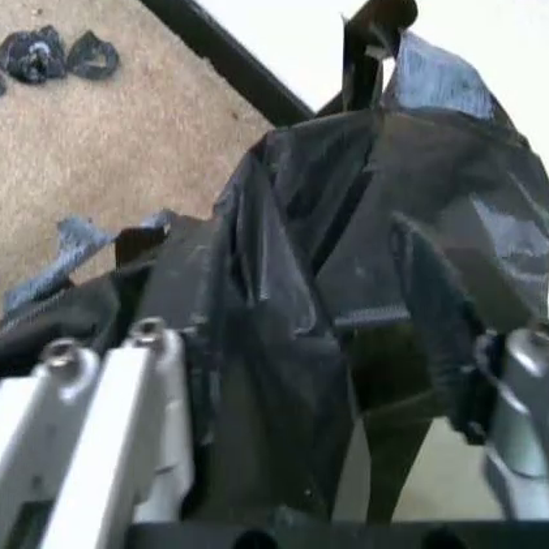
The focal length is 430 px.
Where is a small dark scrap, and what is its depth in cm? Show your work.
Pixel: (91, 59)
Edge pixels: (72, 46), (112, 72)
Apparent size = sqrt((112 - 72)^2 + (72 - 46)^2) = 48 px
True size: about 5.9 cm
Depth = focal length * true size / apparent size = 430 * 5.9 / 48 = 52.9 cm
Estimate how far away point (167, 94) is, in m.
0.546
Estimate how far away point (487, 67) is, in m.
0.389
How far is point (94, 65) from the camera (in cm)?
53.5
